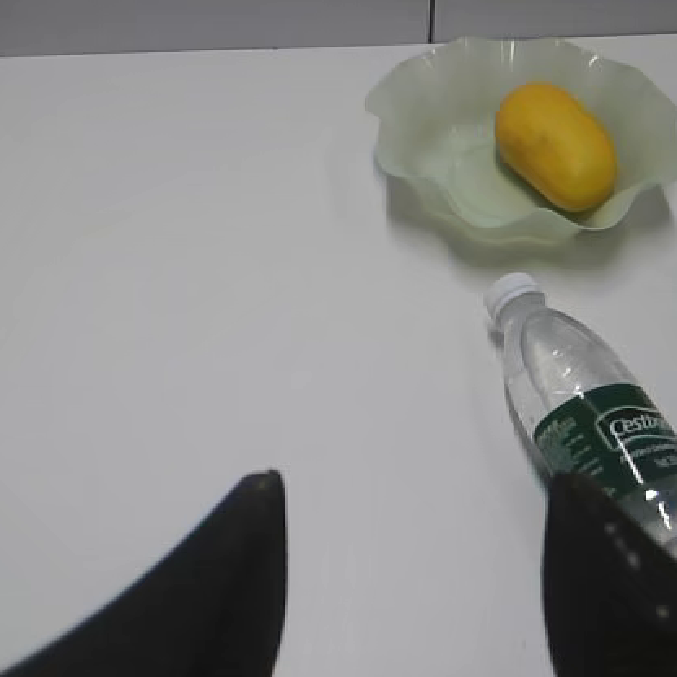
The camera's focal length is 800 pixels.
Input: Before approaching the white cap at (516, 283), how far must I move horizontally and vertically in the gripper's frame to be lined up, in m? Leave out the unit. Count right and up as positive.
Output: (0.063, -0.071)
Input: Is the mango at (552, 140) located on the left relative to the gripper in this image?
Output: No.
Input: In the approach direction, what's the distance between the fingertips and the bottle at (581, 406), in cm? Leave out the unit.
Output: 23.6
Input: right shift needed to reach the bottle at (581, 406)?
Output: Yes.
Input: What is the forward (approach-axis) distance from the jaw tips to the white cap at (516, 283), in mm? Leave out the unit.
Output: 323
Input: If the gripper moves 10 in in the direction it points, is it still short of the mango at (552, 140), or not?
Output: Yes.
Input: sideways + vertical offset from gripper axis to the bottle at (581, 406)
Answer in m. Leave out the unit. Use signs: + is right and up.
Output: (0.084, -0.102)
